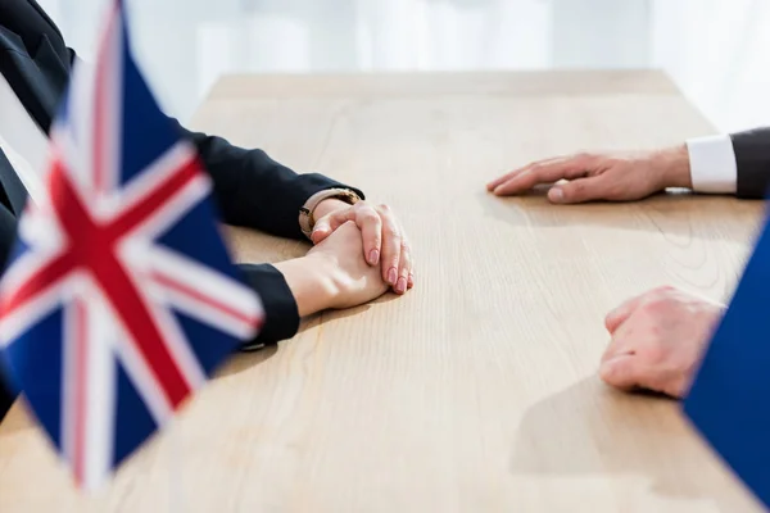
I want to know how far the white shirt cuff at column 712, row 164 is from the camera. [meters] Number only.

2.234

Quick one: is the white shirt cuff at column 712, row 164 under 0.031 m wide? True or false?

false

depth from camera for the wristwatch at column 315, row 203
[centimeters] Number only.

210.8

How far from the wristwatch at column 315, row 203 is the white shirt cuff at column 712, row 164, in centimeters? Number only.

48.3

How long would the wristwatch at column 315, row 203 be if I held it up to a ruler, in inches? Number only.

2.6

